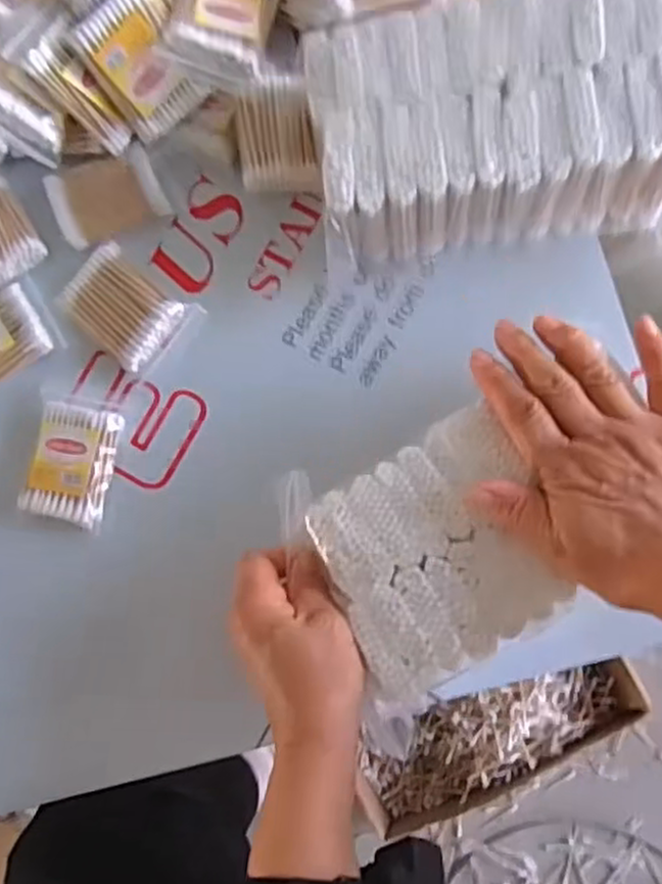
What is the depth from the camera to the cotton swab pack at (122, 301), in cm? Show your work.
Edge pixels: (77, 272), (171, 347)
Real span across the line of sight ≈ 7.9 cm
Span in pixels = √((171 - 77)² + (347 - 272)²) = 120 px
Focal length ≈ 760 px
Distance from the camera = focal length × real span / span in pixels = 760 × 7.9 / 120 = 50.0 cm
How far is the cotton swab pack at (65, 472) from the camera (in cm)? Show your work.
Edge pixels: (87, 403), (55, 521)
Real span across the line of sight ≈ 8.0 cm
Span in pixels = √((87 - 55)² + (521 - 403)²) = 122 px
Distance from the camera = focal length × real span / span in pixels = 760 × 8.0 / 122 = 49.8 cm
